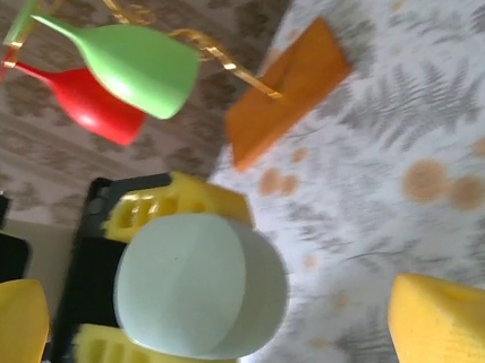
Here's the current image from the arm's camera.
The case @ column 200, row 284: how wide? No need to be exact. 4 cm
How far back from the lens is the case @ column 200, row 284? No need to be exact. 13 cm
